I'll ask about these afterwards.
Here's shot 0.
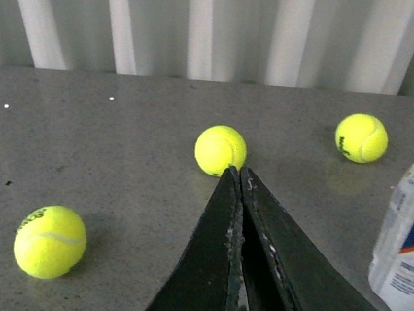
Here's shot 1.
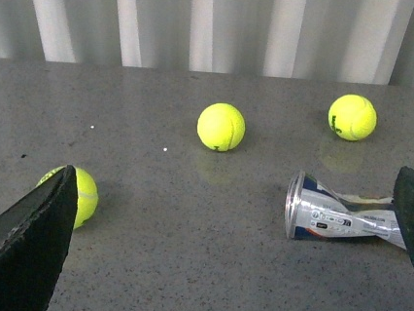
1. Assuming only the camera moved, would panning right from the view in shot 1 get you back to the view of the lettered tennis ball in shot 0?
yes
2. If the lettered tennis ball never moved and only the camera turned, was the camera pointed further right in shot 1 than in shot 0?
no
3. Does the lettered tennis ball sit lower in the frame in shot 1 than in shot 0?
no
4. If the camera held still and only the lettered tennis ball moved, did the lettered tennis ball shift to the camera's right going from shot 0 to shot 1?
yes
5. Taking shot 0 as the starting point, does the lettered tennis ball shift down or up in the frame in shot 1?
up
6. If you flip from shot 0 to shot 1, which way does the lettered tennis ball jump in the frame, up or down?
up
